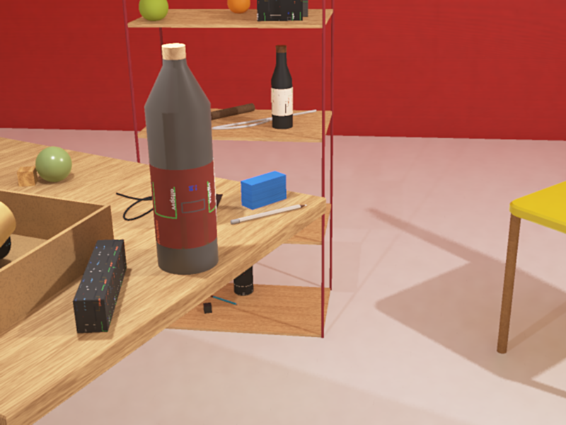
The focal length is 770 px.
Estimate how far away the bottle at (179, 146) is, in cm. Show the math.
Actual span ≈ 31.5 cm
Opposite edges: (174, 44), (186, 274)
Span in the image = √((186 - 174)² + (274 - 44)²) = 230 px
Distance from the camera = focal length × actual span / span in the image = 770 × 31.5 / 230 = 105.5 cm
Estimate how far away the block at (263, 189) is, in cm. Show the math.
Actual span ≈ 8.4 cm
Opposite edges: (241, 196), (286, 183)
Span in the image = √((286 - 241)² + (196 - 183)²) = 47 px
Distance from the camera = focal length × actual span / span in the image = 770 × 8.4 / 47 = 137.6 cm
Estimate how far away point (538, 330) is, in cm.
233.5
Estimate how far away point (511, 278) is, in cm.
212.7
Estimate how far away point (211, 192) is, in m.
1.060
